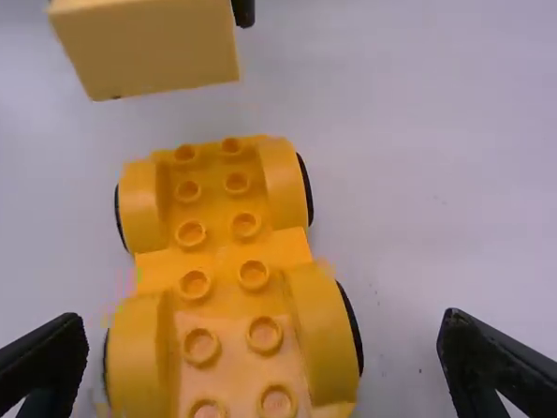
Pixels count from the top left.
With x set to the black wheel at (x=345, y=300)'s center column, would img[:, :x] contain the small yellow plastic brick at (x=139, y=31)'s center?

Yes

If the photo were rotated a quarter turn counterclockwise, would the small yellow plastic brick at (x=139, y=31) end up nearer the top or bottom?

Bottom

